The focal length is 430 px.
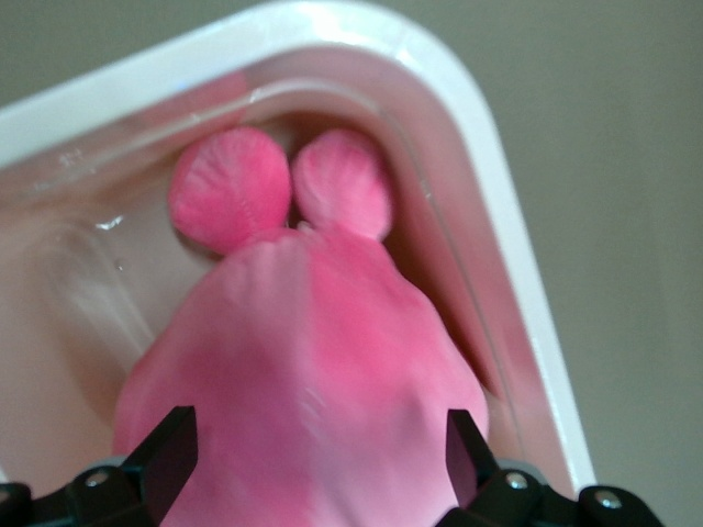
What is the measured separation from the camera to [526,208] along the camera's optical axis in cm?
30.9

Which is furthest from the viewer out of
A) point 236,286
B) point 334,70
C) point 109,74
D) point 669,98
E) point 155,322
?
point 669,98

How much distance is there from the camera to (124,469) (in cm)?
11.2

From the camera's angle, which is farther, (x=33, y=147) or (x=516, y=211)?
(x=516, y=211)

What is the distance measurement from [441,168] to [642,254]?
0.261 metres

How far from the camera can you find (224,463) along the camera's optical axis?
0.532ft

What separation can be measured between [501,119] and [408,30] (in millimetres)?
166

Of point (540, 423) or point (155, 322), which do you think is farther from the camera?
point (155, 322)

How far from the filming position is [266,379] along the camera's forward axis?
0.171 m

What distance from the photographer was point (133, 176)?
24.0 cm

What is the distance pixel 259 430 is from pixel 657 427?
0.412m

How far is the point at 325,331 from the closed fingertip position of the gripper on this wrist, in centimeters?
3.5

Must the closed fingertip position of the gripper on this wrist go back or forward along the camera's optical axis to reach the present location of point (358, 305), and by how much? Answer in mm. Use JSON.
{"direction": "forward", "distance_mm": 25}

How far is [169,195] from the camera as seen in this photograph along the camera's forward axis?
224 mm

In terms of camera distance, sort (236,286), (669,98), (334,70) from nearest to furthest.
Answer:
(334,70)
(236,286)
(669,98)

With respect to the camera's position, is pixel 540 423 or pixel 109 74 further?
pixel 540 423

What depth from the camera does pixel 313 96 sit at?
23.1 centimetres

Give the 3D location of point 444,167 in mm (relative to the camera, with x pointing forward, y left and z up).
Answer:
(179, -38, 41)

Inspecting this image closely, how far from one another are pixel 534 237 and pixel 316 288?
20.2 cm

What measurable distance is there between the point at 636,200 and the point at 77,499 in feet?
1.261

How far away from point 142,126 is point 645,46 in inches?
13.25

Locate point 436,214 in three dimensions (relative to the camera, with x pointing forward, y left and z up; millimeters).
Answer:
(200, -39, 24)

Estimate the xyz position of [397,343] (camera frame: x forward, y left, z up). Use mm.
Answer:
(187, -19, -34)

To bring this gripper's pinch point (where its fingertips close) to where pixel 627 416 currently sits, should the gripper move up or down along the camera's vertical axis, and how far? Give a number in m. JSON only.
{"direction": "down", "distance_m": 0.080}

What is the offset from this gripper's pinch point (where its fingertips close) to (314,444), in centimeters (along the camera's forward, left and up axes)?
(0.0, 0.5, -1.0)

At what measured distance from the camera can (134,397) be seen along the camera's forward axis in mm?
180

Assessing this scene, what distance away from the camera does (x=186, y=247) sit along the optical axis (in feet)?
0.842
